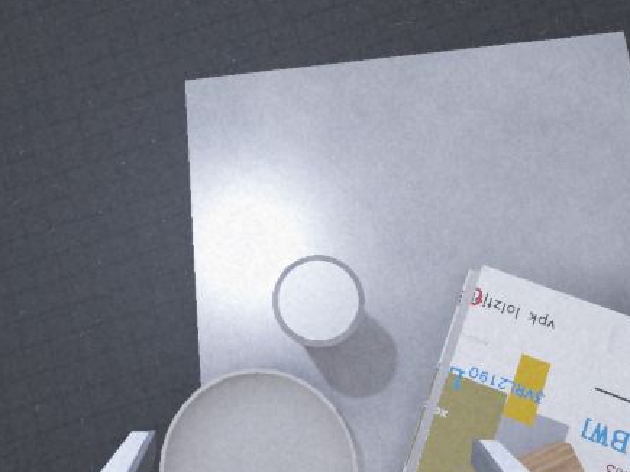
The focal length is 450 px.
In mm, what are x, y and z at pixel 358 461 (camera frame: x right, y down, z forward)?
(34, 183, 364)

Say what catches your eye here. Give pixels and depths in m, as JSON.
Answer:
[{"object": "book", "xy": [529, 401], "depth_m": 0.345}, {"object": "block", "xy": [555, 468], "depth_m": 0.323}, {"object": "can", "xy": [317, 301], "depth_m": 0.255}]

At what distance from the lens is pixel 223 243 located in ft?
1.298

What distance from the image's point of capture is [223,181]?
1.334ft

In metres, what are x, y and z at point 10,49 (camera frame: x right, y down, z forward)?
(-0.300, -0.183, 0.430)

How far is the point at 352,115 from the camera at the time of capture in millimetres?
420

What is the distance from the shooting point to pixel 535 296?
36.0cm

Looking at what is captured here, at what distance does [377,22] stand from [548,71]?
159 millimetres

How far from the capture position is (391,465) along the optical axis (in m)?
0.364

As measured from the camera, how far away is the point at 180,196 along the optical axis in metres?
0.405

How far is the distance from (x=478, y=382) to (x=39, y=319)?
0.371 metres

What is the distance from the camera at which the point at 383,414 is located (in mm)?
371

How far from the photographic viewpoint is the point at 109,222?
399 mm

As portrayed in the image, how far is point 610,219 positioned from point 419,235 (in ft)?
0.522

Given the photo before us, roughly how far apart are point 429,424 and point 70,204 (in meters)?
0.362
